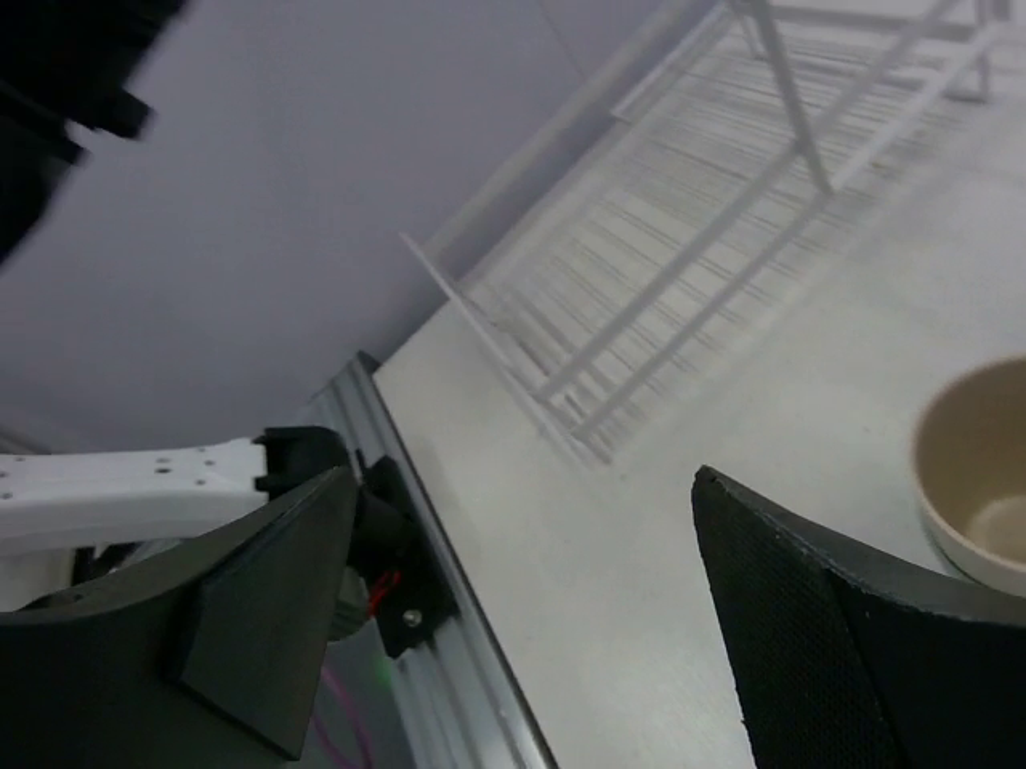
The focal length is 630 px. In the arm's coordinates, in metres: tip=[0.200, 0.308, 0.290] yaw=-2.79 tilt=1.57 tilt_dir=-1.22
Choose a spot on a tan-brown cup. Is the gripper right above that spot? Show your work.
Tan-brown cup: at (970, 433)
Spot straight below the gripper: (819, 709)
Gap right in the picture ≈ 0.105 m
Gap up in the picture ≈ 0.060 m
Picture right, in the arm's axes = (cos(yaw), sin(yaw)) = (cos(-2.79), sin(-2.79)) = (-0.939, -0.344)
Picture up, in the arm's axes = (-sin(yaw), cos(yaw)) = (0.344, -0.939)
Move = gap right * picture right + gap up * picture up = 0.105 * (-0.939, -0.344) + 0.060 * (0.344, -0.939) = (-0.078, -0.092) m
Target = tip + move = (0.200, 0.308) + (-0.078, -0.092) = (0.122, 0.216) m
Distance to move = sqrt((-0.078)^2 + (-0.092)^2) = 0.121 m
Lined up (within 0.02 m)? 0.121 >= 0.02, so no
